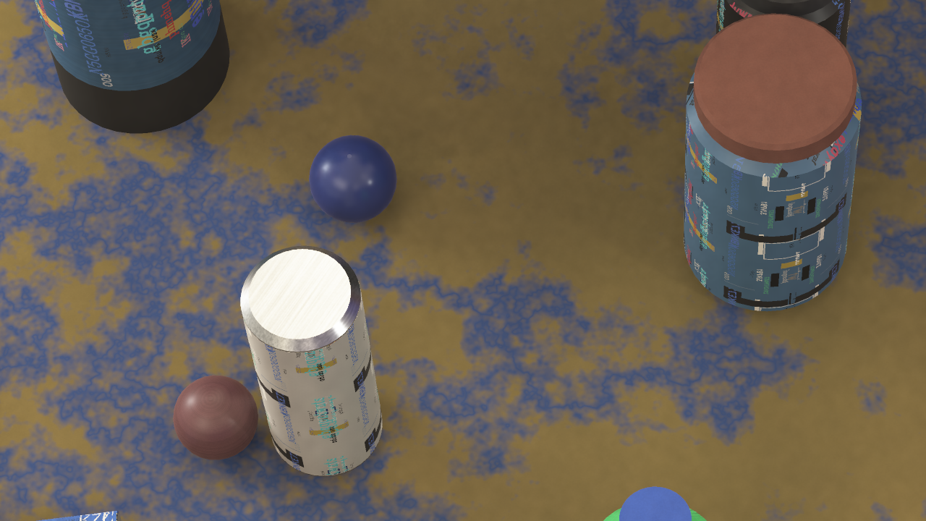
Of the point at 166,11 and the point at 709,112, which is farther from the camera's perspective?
the point at 166,11

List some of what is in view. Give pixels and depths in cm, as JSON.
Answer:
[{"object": "ball", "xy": [215, 417], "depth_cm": 143.8}, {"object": "can", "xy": [312, 359], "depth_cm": 135.6}]

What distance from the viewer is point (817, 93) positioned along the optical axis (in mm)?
1375

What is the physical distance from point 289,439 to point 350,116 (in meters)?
0.202

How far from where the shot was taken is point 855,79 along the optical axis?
1.379 metres

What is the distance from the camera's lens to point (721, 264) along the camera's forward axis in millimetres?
1462

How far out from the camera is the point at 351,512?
145.2 centimetres

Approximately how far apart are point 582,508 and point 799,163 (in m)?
0.197

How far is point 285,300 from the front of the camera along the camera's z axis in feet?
4.450

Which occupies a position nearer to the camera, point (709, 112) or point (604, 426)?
point (709, 112)

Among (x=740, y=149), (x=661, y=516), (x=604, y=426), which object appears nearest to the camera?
(x=661, y=516)

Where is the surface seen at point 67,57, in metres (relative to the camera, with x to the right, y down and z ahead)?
(-0.193, -0.099, 1.519)

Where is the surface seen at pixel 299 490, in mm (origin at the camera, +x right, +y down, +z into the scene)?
(-77, 108, 1459)

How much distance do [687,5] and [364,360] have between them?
0.302 m

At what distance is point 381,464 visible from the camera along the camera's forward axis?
146.4cm

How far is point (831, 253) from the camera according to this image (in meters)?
1.463

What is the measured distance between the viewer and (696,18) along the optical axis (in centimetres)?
157.8

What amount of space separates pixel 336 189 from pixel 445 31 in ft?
0.423
